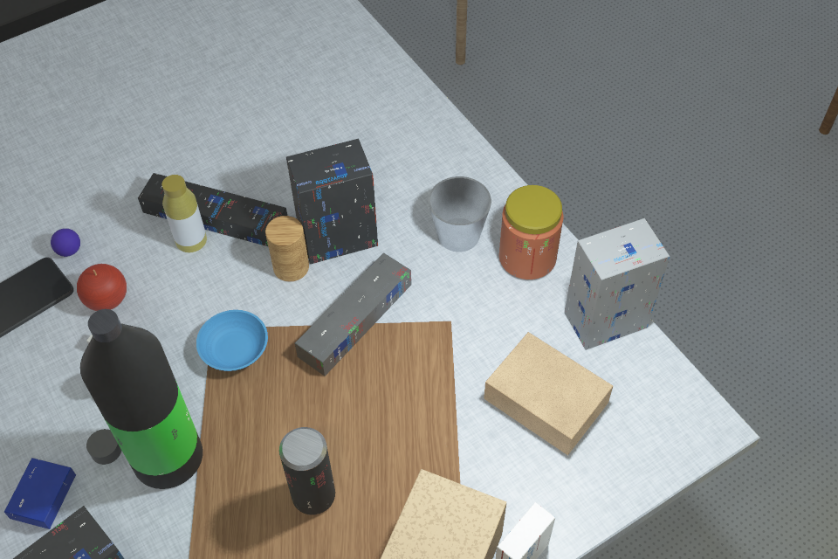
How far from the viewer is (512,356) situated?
4.379 feet

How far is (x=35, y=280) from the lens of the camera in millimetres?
1456

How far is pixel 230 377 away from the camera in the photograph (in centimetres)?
137.2

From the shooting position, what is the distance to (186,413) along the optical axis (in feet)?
4.013

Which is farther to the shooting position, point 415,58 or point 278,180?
point 415,58

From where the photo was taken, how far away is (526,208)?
4.526 feet

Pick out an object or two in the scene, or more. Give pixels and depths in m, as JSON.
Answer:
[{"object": "ball", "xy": [65, 242], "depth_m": 1.459}, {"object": "box", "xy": [353, 314], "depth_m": 1.382}]

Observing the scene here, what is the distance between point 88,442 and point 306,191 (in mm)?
413

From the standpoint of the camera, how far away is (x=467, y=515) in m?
1.157

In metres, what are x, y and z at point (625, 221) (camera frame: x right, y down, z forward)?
(0.516, -0.145, 2.633)

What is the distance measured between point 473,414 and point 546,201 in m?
0.295

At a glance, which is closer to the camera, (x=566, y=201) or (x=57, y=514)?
(x=57, y=514)

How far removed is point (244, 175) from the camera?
5.151 feet

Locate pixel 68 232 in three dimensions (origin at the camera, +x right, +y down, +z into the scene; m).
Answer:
(-0.487, -0.065, 1.466)

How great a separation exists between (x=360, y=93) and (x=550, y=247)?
0.451 metres

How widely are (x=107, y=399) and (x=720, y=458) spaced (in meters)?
0.732

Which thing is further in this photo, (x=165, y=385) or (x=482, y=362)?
(x=482, y=362)

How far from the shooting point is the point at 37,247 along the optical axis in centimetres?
149.9
